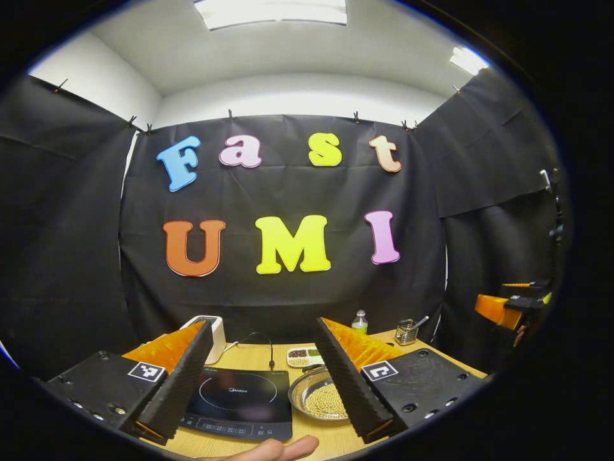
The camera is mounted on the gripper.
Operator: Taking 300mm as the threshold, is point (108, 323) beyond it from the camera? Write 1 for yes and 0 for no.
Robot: 1
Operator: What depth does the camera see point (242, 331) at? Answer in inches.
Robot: From the viewpoint of this photo, point (242, 331) is 30.8in away.
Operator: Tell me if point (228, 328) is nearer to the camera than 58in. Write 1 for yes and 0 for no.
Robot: 1
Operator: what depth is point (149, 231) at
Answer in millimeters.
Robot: The depth of point (149, 231) is 776mm.
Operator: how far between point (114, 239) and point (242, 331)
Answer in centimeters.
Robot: A string stretched from point (114, 239) to point (242, 331) would measure 79.8cm.
